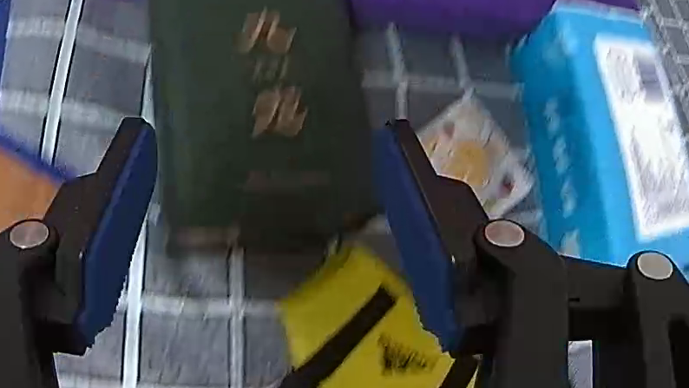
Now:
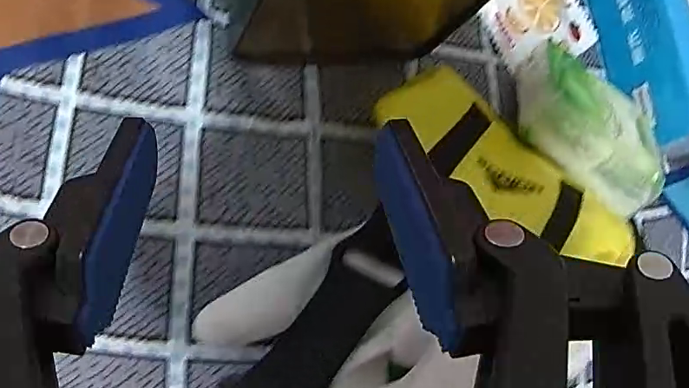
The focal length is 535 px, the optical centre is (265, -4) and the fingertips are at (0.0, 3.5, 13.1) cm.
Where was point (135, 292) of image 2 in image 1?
out of view
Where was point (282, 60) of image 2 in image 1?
[210, 249]
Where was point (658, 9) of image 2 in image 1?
[589, 168]
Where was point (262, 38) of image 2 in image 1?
[190, 234]
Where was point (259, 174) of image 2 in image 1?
[190, 346]
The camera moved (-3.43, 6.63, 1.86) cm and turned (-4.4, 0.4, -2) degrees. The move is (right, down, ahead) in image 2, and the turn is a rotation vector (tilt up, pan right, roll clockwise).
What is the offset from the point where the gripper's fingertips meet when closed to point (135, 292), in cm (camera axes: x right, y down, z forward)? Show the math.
Same point in image 1: out of view, so can't triangulate
Depth ≈ 14.0 cm
Right of the camera ≈ -3.9 cm
Down from the camera ≈ 8.9 cm
From the fingertips = (right, down, depth) - fingertips = (-3.9, 8.9, 14.0) - (0.0, 3.5, 13.1) = (-3.9, 5.4, 0.9) cm
Is that point where the fingertips would close? no
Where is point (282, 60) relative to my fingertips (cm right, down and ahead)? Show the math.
Same point in image 1: (210, 249)
Lens distortion: too large to triangulate
Depth ≈ 19.2 cm
Right of the camera = (x - centre x) * depth / focal length = (282 - 265) * 19.2 / 535 = 0.6 cm
Down from the camera = (y - centre y) * depth / focal length = (60 - (-4)) * 19.2 / 535 = 2.3 cm
From the fingertips = (right, down, depth) - fingertips = (0.6, 2.3, 19.2) - (0.0, 3.5, 13.1) = (0.6, -1.2, 6.1) cm
Is that point where the fingertips would close? no
